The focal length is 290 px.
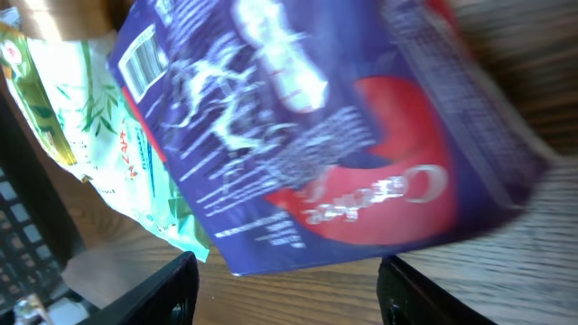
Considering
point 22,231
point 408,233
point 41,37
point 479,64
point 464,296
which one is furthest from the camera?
point 22,231

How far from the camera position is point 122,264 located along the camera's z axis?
415 millimetres

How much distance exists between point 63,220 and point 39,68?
40.6 cm

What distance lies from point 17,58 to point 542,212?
303 mm

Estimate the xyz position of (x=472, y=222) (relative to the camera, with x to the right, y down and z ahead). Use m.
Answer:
(0.044, 0.015, 0.069)

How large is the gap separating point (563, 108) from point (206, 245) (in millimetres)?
211

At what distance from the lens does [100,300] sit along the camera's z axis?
59.3 cm

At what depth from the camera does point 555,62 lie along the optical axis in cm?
8.9

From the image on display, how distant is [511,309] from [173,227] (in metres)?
0.201

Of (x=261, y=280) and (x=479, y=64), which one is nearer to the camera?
(x=479, y=64)

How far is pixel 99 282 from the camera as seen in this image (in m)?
0.534

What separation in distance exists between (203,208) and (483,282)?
0.126 m

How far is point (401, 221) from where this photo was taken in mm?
78

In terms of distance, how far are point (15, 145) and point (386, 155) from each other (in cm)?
58.5

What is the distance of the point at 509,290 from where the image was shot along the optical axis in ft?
0.400

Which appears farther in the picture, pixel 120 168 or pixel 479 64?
pixel 120 168

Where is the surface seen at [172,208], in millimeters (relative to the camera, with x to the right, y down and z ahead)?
(-80, 33, 205)

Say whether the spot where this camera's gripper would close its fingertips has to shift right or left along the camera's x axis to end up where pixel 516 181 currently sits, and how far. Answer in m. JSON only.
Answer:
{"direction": "right", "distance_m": 0.052}

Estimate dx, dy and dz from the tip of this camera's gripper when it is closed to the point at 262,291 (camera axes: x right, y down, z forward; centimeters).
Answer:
(-1.9, 6.8, 13.6)

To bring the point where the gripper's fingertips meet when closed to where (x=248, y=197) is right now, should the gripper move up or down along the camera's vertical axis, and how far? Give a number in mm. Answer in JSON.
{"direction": "up", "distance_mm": 22}

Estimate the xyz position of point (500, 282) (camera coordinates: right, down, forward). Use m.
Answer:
(0.091, 0.051, 0.123)

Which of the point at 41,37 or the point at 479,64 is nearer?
the point at 479,64

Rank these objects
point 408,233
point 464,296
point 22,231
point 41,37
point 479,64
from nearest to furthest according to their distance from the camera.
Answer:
point 408,233 < point 479,64 < point 464,296 < point 41,37 < point 22,231

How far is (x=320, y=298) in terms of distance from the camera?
0.194 meters

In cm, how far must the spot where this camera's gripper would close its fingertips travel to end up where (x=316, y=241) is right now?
1.3

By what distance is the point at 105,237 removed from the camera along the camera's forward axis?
415 mm

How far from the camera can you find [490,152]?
0.065 metres
